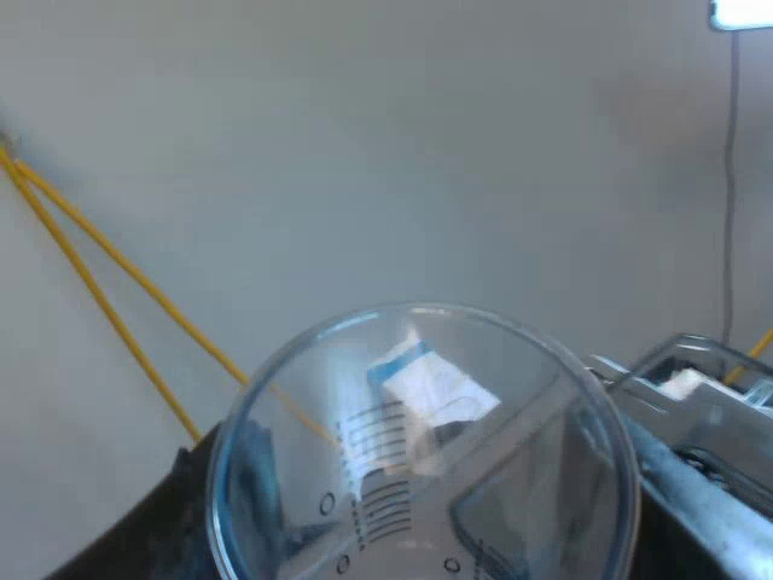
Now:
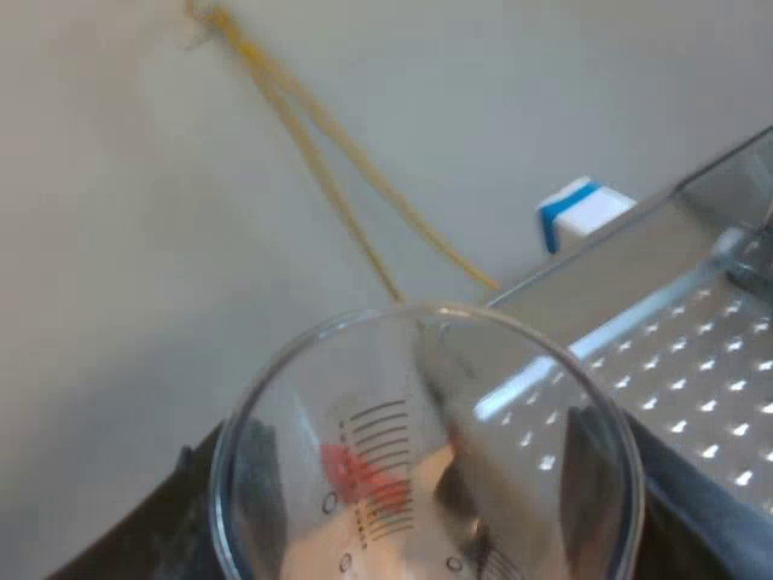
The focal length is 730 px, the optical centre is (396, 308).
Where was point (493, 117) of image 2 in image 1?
[317, 264]
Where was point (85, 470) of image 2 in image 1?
out of view
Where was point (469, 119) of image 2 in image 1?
[290, 265]
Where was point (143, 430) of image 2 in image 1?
out of view
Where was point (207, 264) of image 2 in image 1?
out of view
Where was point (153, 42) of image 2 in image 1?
out of view
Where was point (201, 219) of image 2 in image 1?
out of view
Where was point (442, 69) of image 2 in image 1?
[259, 213]
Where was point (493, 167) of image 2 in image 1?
[319, 315]
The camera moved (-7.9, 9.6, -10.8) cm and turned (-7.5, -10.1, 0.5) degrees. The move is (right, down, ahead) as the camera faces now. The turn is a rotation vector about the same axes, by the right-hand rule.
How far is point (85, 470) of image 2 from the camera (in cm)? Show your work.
Same point in image 1: out of view, so can't triangulate
Depth by eye ≈ 115.6 cm
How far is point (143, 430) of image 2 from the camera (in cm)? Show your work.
Same point in image 1: out of view, so can't triangulate
Depth by eye ≈ 117.1 cm
